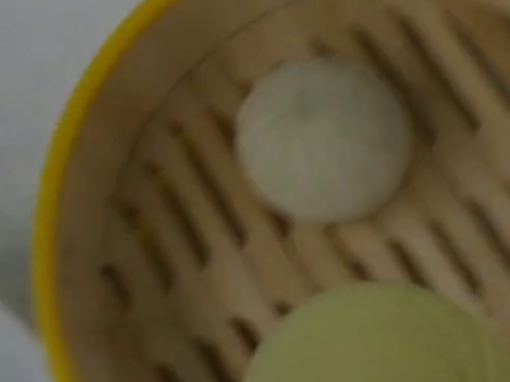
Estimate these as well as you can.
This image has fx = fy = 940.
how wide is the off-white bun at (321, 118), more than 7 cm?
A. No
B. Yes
A

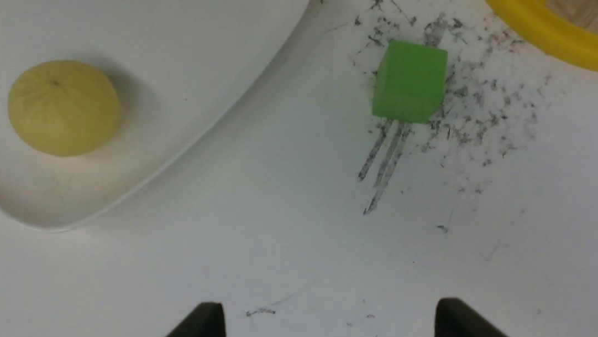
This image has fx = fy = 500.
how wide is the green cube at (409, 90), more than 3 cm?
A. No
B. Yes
B

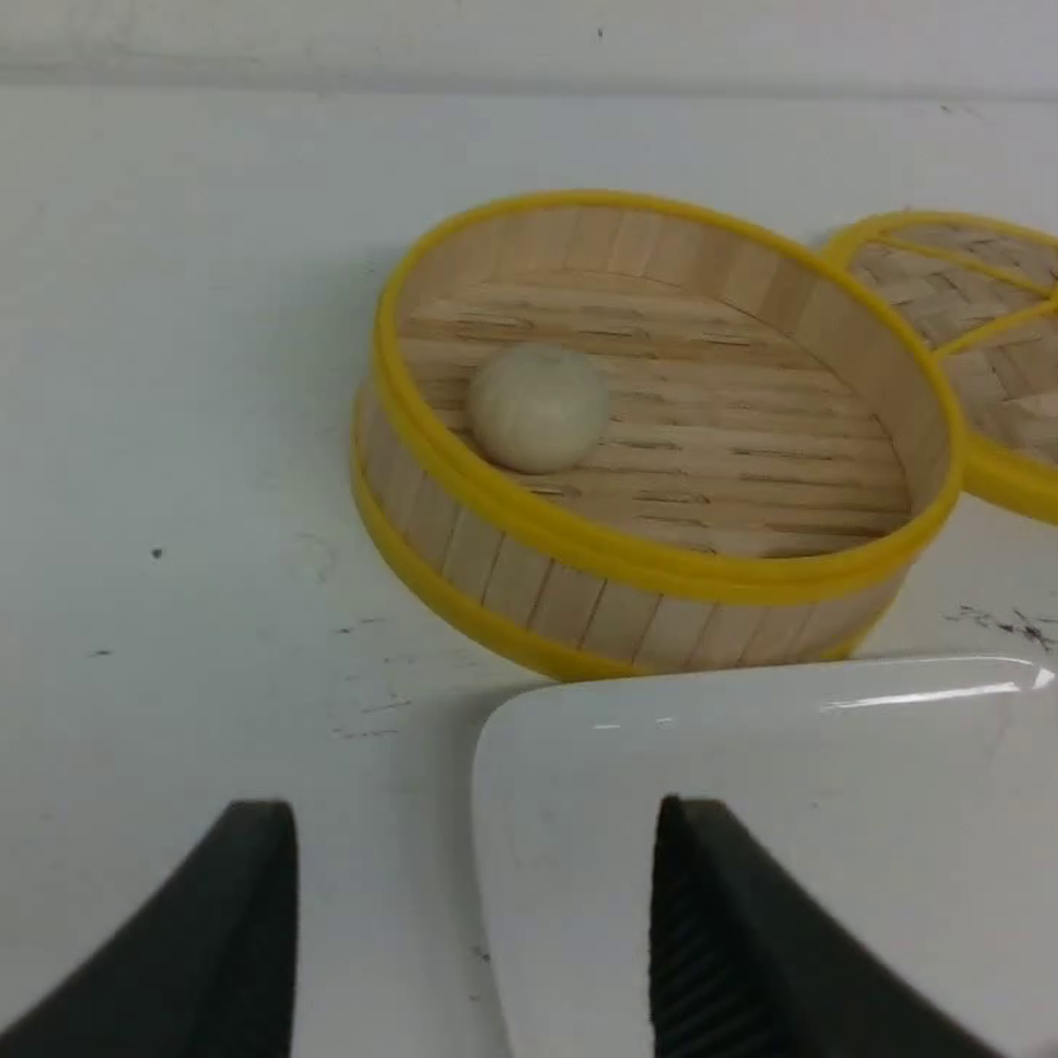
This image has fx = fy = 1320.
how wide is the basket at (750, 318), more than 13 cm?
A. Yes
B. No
A

